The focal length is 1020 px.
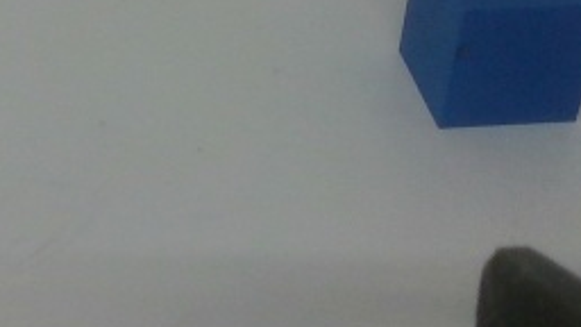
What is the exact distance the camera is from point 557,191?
1.169 ft

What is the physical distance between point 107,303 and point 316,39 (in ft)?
0.528

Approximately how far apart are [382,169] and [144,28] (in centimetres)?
12.2

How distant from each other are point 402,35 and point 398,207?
9.4 cm

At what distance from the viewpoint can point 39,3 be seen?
42.8 centimetres

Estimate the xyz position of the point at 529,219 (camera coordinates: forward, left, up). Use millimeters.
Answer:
(345, -76, -17)

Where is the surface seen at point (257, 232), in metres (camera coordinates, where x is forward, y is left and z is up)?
(0.330, 0.011, -0.022)

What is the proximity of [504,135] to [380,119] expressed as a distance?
0.043m

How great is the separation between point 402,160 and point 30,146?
13.0cm

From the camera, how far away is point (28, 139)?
35.8cm

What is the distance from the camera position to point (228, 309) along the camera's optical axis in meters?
0.304

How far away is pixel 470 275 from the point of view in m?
0.323

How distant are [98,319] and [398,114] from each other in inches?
5.59

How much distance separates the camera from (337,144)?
1.207 ft

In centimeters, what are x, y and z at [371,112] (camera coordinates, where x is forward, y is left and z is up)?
(38.3, -2.9, 1.9)

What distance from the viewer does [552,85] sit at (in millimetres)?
372

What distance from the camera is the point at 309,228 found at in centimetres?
33.4

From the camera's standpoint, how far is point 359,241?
33.1 centimetres
